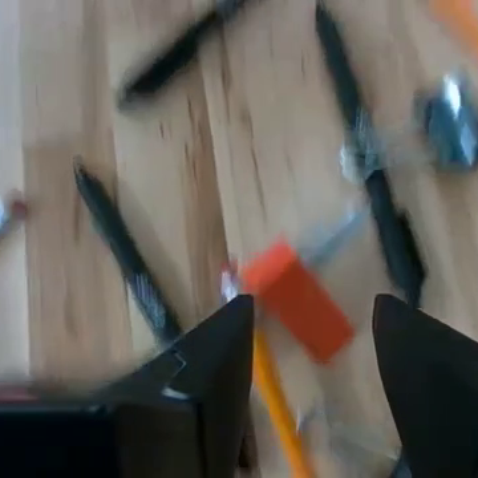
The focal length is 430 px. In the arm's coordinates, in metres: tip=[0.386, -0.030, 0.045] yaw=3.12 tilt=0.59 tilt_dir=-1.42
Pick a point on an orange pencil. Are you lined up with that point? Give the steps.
Orange pencil: pixel (4, 210)
Going straight down, the gripper lands at: (326, 326)
Gap right in the picture ≈ -0.137 m
Gap up in the picture ≈ 0.050 m
Picture right, in the arm's axes = (cos(yaw), sin(yaw)) = (cos(3.12), sin(3.12)) = (-1.000, 0.022)
Picture up, in the arm's axes = (-sin(yaw), cos(yaw)) = (-0.022, -1.000)
Move = gap right × picture right + gap up × picture up = -0.137 × (-1.000, 0.022) + 0.050 × (-0.022, -1.000) = (0.136, -0.053) m
Target = tip + move = (0.386, -0.030) + (0.136, -0.053) = (0.522, -0.083) m
Length of the move = √(0.136² + (-0.053)²) = 0.146 m
Lined up (within 0.02 m)? 0.146 ≥ 0.02, so no
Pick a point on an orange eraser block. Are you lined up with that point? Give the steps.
Orange eraser block: pixel (278, 279)
Going straight down, the gripper lands at: (326, 326)
Gap right in the picture ≈ -0.015 m
Gap up in the picture ≈ 0.015 m
Picture right, in the arm's axes = (cos(yaw), sin(yaw)) = (cos(3.12), sin(3.12)) = (-1.000, 0.022)
Picture up, in the arm's axes = (-sin(yaw), cos(yaw)) = (-0.022, -1.000)
Move = gap right × picture right + gap up × picture up = -0.015 × (-1.000, 0.022) + 0.015 × (-0.022, -1.000) = (0.015, -0.015) m
Target = tip + move = (0.386, -0.030) + (0.015, -0.015) = (0.401, -0.045) m
Length of the move = √(0.015² + (-0.015)²) = 0.021 m
Lined up (within 0.02 m)? 0.021 ≥ 0.02, so no
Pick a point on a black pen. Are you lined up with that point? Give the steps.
Black pen: pixel (108, 218)
Going straight down, the gripper lands at: (326, 326)
Gap right in the picture ≈ -0.089 m
Gap up in the picture ≈ 0.045 m
Picture right, in the arm's axes = (cos(yaw), sin(yaw)) = (cos(3.12), sin(3.12)) = (-1.000, 0.022)
Picture up, in the arm's axes = (-sin(yaw), cos(yaw)) = (-0.022, -1.000)
Move = gap right × picture right + gap up × picture up = -0.089 × (-1.000, 0.022) + 0.045 × (-0.022, -1.000) = (0.088, -0.047) m
Target = tip + move = (0.386, -0.030) + (0.088, -0.047) = (0.474, -0.077) m
Length of the move = √(0.088² + (-0.047)²) = 0.100 m
Lined up (within 0.02 m)? 0.100 ≥ 0.02, so no
